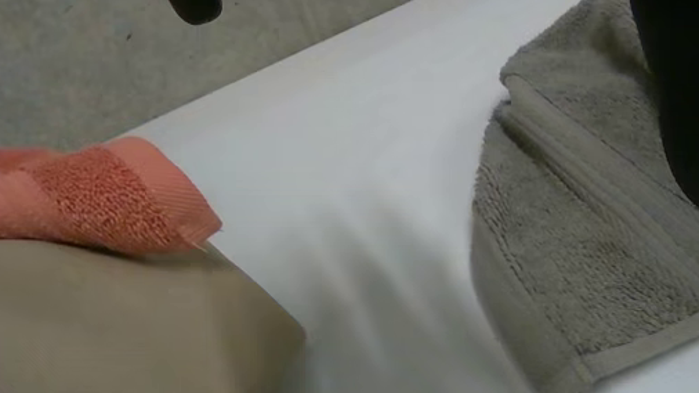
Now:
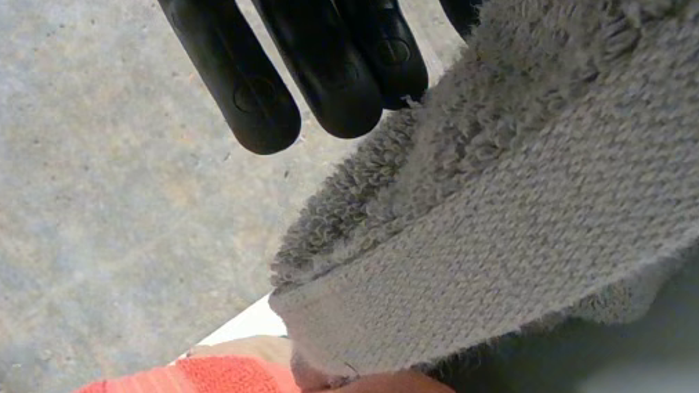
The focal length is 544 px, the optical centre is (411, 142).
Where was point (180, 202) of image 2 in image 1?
[13, 44]
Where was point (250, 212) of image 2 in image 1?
[87, 66]
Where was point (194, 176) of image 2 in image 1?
[30, 21]
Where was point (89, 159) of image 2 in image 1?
out of view
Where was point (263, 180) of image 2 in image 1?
[103, 38]
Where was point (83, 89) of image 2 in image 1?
out of view
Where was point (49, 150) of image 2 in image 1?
out of view
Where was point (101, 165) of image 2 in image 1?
out of view
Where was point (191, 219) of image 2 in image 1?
[24, 62]
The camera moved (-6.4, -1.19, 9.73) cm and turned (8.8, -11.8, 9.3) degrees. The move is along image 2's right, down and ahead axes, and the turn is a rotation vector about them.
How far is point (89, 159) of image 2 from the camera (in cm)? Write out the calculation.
Match in image 1: out of view, so can't triangulate
Depth by eye ≈ 53.1 cm
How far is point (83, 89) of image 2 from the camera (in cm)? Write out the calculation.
Match in image 1: out of view, so can't triangulate
Depth by eye ≈ 52.2 cm
